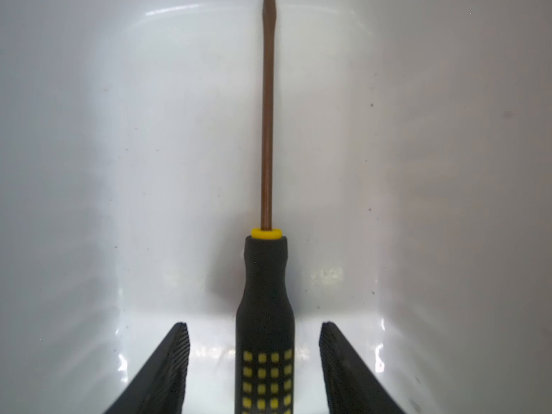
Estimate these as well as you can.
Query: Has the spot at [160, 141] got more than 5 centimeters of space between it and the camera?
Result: Yes.
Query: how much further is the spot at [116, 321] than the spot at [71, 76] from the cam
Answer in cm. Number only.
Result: 2.4
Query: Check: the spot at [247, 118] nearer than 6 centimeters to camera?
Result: No.
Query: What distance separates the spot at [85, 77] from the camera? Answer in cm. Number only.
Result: 9.4
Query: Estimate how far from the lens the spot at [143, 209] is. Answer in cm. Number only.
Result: 10.8
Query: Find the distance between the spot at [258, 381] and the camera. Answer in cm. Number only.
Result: 9.7
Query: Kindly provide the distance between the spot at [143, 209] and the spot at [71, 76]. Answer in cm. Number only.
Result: 5.7
